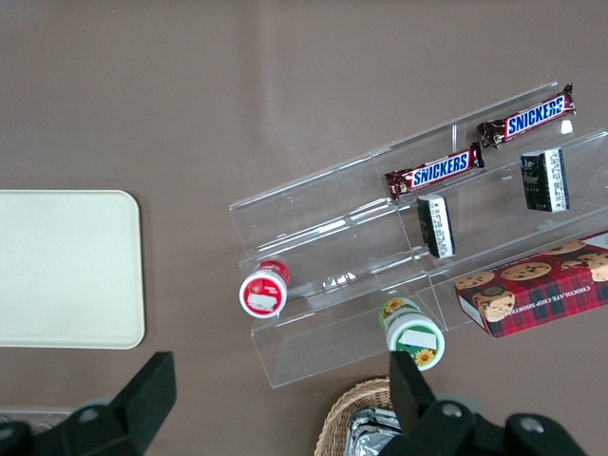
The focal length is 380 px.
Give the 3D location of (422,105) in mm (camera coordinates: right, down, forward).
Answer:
(165, -175, 553)

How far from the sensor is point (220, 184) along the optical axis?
578 mm

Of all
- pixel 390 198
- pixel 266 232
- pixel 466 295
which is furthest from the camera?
pixel 266 232

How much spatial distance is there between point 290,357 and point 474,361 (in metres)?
0.297

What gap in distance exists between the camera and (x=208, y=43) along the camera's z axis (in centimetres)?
55.5

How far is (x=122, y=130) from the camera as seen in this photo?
57.7 cm

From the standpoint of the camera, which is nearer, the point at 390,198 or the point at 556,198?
the point at 556,198

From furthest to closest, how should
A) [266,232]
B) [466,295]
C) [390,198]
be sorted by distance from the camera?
[266,232] > [390,198] > [466,295]

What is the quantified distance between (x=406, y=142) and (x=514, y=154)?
153 millimetres

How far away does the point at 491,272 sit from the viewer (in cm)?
44.0

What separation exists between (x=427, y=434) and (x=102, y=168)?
62.0 cm

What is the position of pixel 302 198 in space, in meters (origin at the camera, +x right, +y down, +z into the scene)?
(-0.011, -0.041, 0.572)

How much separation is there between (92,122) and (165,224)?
190mm

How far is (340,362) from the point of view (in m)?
0.488

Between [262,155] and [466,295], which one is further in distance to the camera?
[262,155]

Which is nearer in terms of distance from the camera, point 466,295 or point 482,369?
point 466,295

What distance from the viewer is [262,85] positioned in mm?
559

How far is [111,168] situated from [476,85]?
55.9 centimetres

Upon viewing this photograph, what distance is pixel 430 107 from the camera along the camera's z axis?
1.816 feet

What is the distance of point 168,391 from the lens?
134mm

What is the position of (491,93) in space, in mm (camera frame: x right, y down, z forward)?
(263, -190, 548)

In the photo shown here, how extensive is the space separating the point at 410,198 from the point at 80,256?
51.9 centimetres

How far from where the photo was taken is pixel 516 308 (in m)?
0.364
